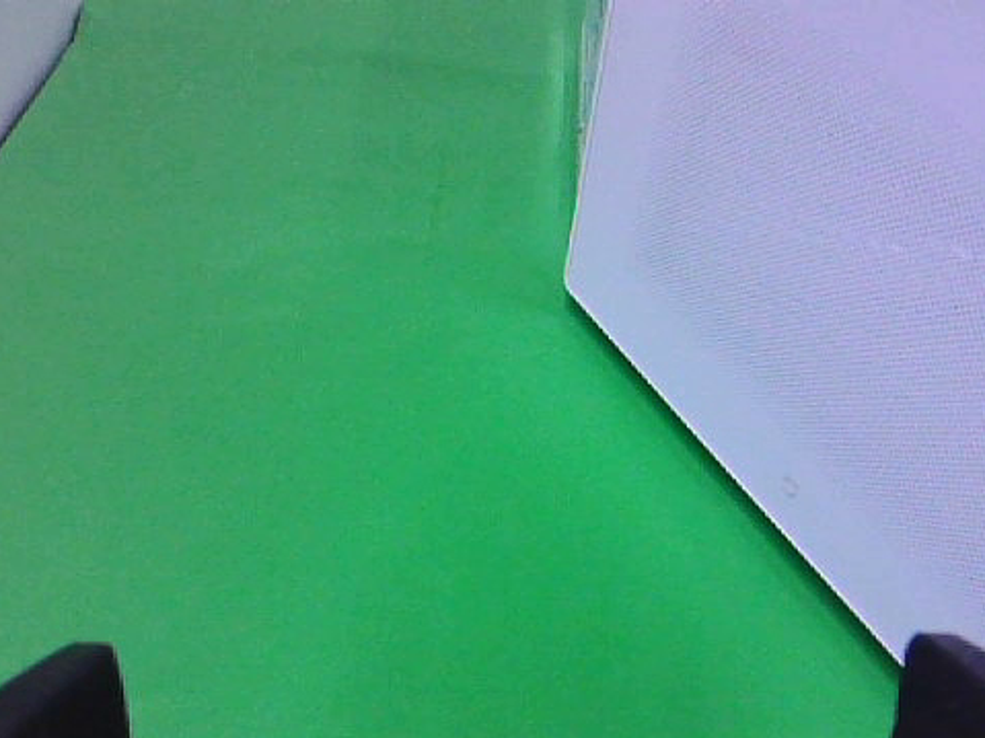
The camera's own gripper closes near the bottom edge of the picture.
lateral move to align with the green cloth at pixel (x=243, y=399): Left by 0.125 meters.
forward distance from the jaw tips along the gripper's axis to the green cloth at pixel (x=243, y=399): 0.363 meters.
